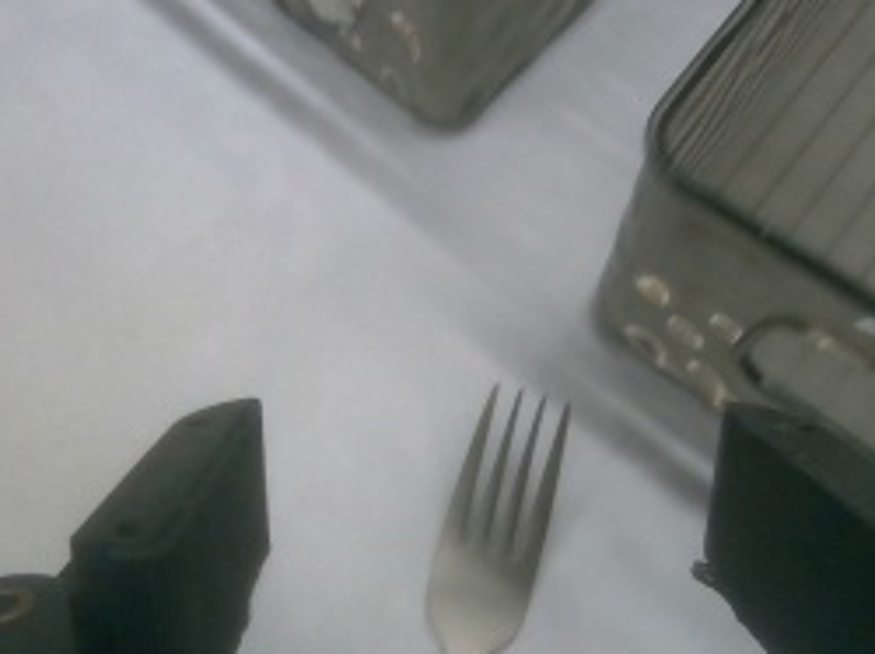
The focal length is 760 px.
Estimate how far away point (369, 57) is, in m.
0.20
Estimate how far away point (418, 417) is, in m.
0.19
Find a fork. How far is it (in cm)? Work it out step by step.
Pixel: (484, 568)
Edge pixels: (428, 596), (520, 619)
Apparent span = sqrt((520 - 428)^2 + (619 - 596)^2) = 95 px
Real span: about 2.2 cm
Depth = focal length * real span / apparent span = 760 * 2.2 / 95 = 17.6 cm
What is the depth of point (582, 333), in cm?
19.3
